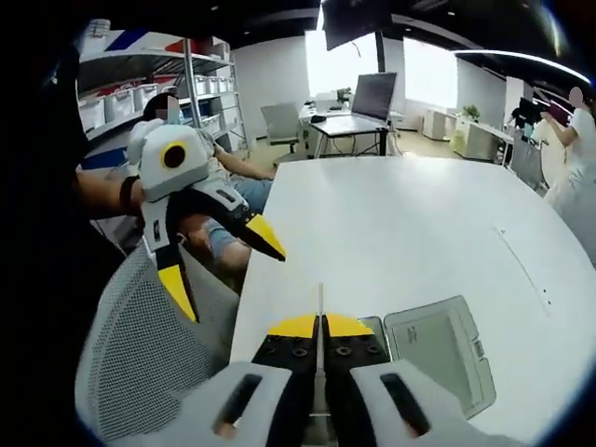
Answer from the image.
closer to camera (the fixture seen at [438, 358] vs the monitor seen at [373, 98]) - The fixture.
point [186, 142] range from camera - 0.141 m.
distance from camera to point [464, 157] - 2.899 m.
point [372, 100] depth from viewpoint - 0.726 m.
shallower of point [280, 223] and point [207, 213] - Point [207, 213].
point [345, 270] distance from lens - 0.315 m.
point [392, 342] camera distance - 0.177 m.
